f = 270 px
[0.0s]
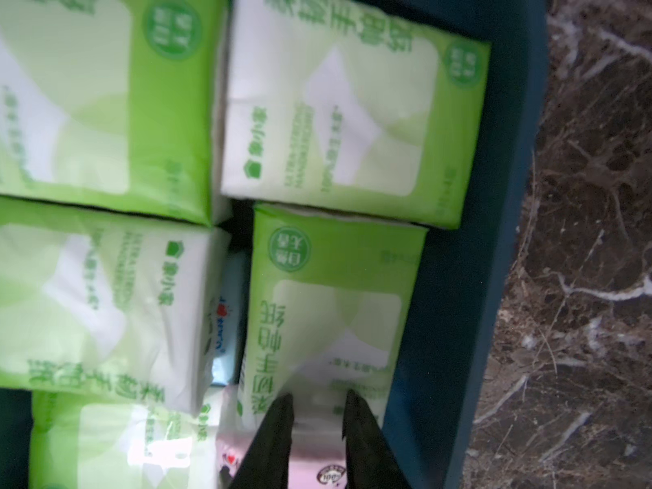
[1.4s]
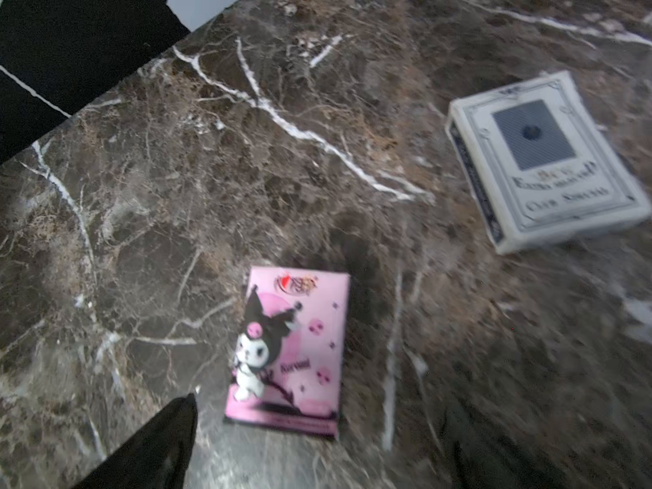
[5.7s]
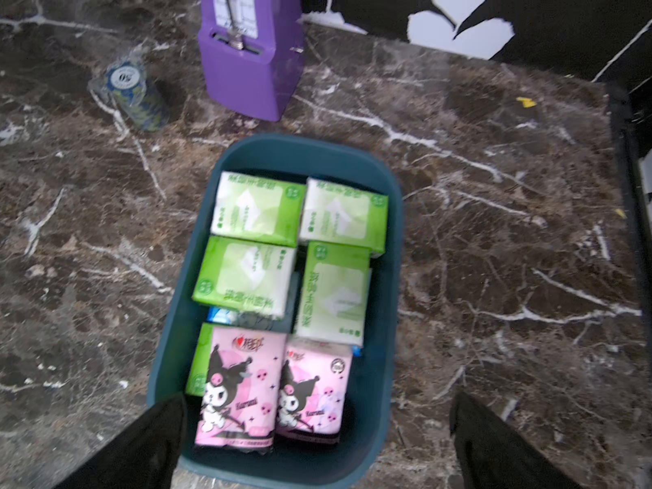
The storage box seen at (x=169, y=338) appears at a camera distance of 0.190 meters.
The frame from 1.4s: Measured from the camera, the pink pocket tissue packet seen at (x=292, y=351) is 0.128 meters away.
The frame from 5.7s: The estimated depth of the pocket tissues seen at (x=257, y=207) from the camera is 0.224 meters.
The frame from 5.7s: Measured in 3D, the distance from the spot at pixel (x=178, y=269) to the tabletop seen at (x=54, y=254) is 0.121 meters.
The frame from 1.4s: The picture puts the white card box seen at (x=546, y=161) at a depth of 0.151 meters.
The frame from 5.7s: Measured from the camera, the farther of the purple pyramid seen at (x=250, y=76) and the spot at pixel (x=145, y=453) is the purple pyramid seen at (x=250, y=76).
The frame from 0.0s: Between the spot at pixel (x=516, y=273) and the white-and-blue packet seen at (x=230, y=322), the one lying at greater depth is the spot at pixel (x=516, y=273).
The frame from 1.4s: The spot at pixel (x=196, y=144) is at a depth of 0.223 meters.
